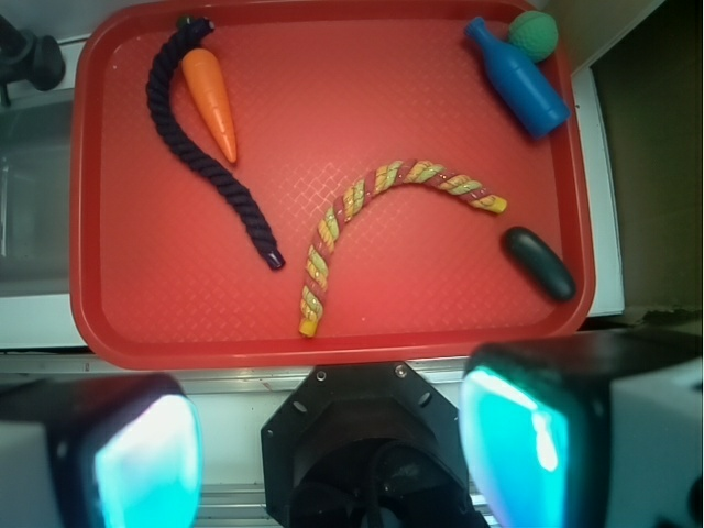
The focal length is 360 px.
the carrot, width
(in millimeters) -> Around 26 mm, I'd say.
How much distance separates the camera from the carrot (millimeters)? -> 274 mm, roughly.
